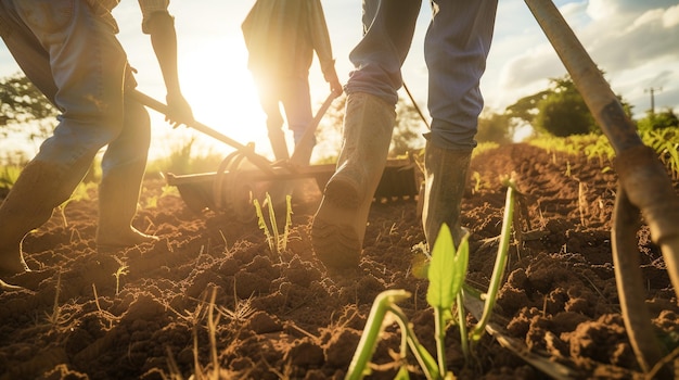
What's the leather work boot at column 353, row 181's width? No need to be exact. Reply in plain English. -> A grasp on the leather work boot at column 353, row 181 requires a jaw opening of about 0.1 m.
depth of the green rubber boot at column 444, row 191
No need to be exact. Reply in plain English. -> The camera sees the green rubber boot at column 444, row 191 at a depth of 1.3 m.
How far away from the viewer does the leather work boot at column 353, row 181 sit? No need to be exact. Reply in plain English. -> The leather work boot at column 353, row 181 lies at roughly 1.2 m from the camera.
